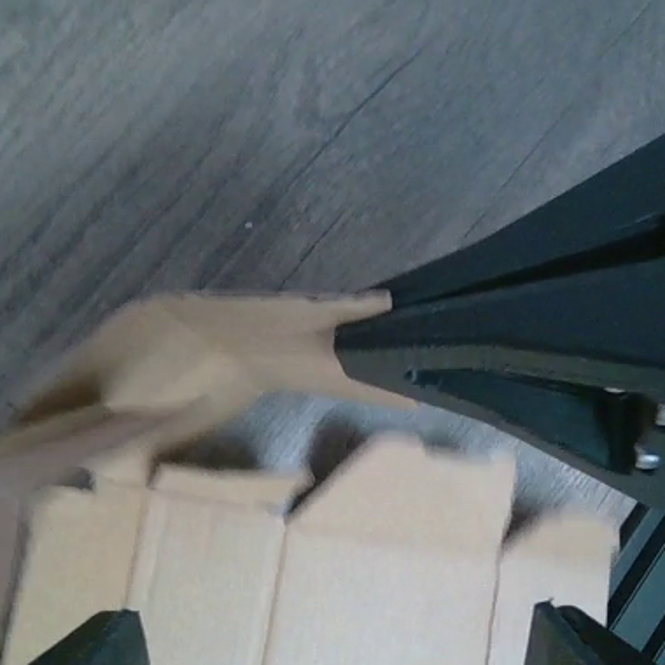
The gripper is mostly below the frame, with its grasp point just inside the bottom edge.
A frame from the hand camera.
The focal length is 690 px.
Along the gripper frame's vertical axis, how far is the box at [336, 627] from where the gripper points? Move the gripper 0.095 m down.
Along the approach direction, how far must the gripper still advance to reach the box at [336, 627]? Roughly 0.105 m ahead of the tips.
